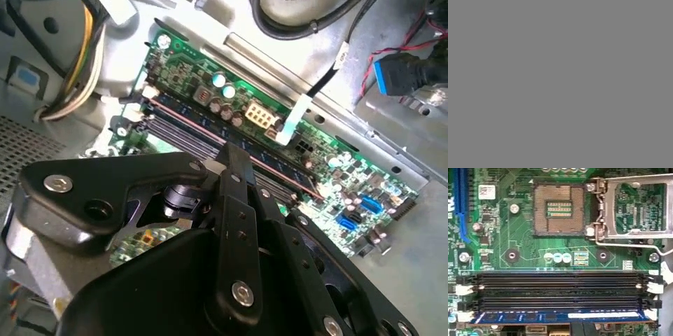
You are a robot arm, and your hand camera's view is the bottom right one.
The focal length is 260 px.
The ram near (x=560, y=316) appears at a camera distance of 7.8 in.
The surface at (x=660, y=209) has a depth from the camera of 8.4 in.
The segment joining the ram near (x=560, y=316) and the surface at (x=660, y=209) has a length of 4.7 in.
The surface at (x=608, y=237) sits 8.0 in from the camera.
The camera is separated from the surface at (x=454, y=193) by 7.9 in.
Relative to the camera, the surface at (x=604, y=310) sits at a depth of 8.2 in.
